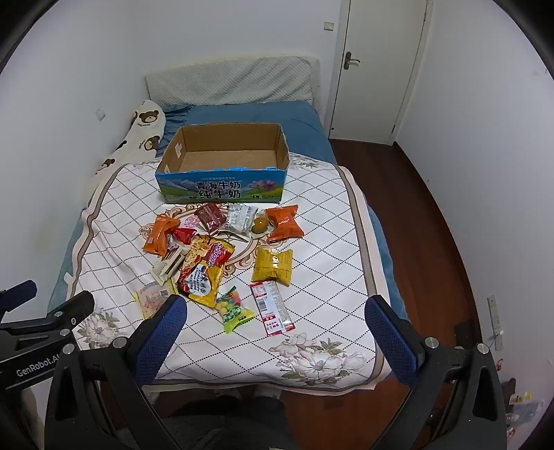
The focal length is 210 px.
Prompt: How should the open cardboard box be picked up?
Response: Grip it by its side walls

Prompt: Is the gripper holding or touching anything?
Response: No, the gripper's jaws are open and empty.

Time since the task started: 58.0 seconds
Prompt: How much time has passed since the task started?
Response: 58.0 seconds

Prompt: How wide do my fingers need to spread to hold the red-white strip packet near (272, 306)? Measure in centimeters. Round it. Format: JSON
Response: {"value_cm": 5}

Prompt: Now find how far the red-white strip packet near (272, 306) is from the orange packet near (159, 235). Measure in centimeters. Round it. Format: JSON
Response: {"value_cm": 32}

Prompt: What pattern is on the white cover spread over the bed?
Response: Diamond-like lines with flowers

